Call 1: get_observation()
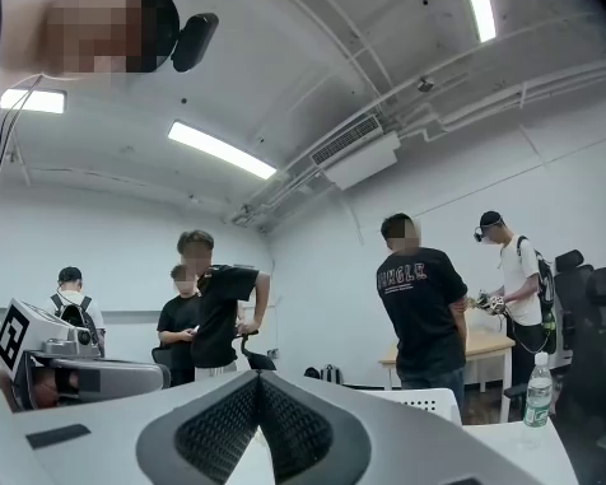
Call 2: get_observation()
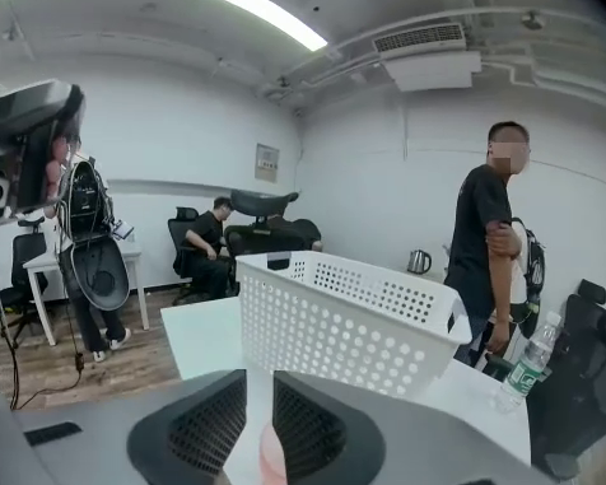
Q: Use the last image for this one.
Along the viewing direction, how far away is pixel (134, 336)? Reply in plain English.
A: 1.16 meters from the camera.
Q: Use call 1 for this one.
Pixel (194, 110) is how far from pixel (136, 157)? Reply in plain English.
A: ~0.96 meters
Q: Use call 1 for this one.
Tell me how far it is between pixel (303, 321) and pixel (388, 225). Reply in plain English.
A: Looks like 2.57 meters.
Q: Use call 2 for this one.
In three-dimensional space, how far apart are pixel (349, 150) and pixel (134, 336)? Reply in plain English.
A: Around 3.63 meters, point to point.
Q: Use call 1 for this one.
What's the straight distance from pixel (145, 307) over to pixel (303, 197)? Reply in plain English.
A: They're about 3.08 meters apart.
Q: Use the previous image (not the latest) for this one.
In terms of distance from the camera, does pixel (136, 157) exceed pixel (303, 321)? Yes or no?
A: No
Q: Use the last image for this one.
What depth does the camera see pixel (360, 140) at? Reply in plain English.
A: Maybe 2.83 meters.
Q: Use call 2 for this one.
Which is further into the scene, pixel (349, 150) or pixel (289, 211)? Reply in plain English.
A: Looks like pixel (289, 211).
